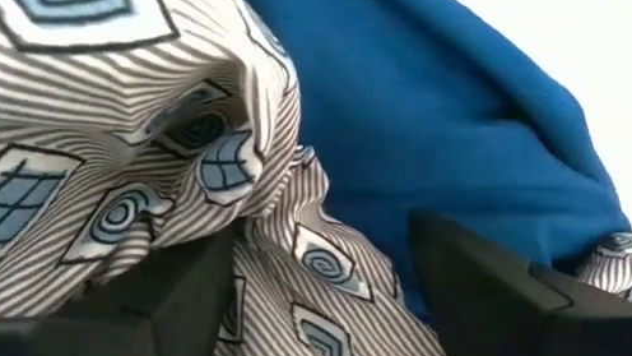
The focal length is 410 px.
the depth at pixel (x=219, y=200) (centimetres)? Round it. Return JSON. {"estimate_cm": 8}
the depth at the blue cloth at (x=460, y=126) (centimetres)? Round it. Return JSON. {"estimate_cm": 12}
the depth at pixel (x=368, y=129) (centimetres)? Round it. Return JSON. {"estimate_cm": 12}
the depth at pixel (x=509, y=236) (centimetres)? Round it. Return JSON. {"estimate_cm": 12}
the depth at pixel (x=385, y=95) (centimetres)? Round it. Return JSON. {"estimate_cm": 12}
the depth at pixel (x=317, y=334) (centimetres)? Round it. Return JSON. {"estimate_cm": 10}
